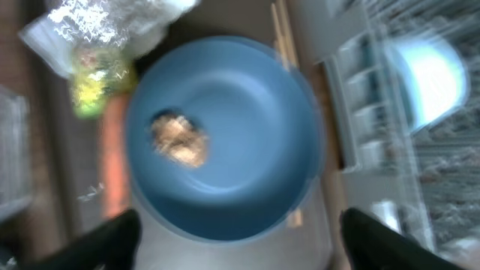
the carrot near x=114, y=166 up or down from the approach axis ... down
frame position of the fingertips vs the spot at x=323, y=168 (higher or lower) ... lower
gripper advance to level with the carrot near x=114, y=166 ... 120 mm
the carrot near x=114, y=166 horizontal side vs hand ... left
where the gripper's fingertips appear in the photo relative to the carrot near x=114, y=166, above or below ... below
